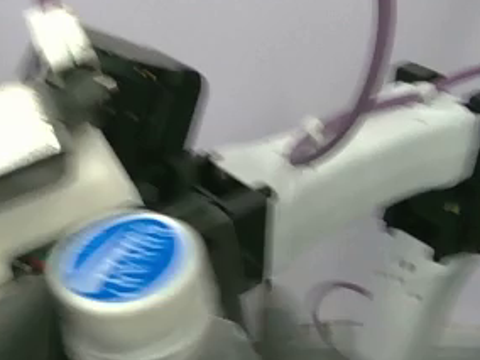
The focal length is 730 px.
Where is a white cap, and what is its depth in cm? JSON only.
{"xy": [130, 278], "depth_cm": 14.1}
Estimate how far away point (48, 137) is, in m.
0.201
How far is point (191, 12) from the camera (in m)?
0.751
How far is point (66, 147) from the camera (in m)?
0.209
